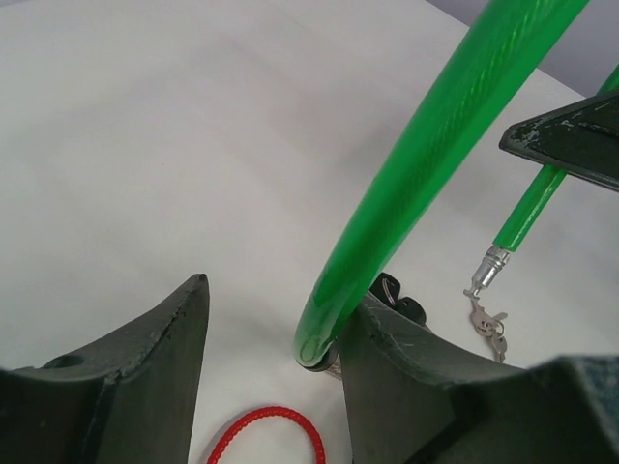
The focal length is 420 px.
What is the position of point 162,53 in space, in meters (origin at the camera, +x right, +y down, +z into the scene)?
(-0.146, -0.177, 0.402)

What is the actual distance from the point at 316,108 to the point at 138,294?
0.250m

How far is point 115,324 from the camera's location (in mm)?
245

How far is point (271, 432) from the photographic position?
23.5cm

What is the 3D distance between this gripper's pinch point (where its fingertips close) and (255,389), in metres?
0.125

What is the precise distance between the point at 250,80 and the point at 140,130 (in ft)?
0.416

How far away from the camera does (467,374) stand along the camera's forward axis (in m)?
0.065

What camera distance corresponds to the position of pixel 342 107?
1.384ft

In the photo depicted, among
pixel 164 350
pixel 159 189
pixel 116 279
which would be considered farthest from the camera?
pixel 159 189

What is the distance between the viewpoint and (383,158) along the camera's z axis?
1.289 feet

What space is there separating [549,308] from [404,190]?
0.322m

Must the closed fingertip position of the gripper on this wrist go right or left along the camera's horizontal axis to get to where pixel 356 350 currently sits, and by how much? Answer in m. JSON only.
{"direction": "right", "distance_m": 0.026}

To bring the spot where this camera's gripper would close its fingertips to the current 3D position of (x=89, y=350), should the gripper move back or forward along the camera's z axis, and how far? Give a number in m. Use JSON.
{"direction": "back", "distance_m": 0.070}

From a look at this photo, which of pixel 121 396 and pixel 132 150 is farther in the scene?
pixel 132 150

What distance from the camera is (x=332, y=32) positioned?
0.501m

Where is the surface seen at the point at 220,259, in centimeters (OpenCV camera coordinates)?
(-6.3, 1.9, 28.9)

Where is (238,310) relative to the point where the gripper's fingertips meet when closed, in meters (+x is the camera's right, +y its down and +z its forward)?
(-0.033, 0.034, 0.122)

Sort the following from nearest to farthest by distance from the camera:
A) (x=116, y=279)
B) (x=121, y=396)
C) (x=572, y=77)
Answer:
(x=121, y=396), (x=116, y=279), (x=572, y=77)

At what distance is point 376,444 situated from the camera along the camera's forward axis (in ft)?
0.296

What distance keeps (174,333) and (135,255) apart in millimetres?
200

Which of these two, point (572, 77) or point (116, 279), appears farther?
point (572, 77)

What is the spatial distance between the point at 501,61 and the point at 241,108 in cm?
34.4

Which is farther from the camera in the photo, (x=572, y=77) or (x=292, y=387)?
(x=572, y=77)

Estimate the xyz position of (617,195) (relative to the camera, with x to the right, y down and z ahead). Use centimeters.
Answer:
(31.9, -3.8, 45.4)

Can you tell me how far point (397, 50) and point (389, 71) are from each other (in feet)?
0.166

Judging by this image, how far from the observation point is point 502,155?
44.3cm

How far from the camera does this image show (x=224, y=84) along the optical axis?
398mm
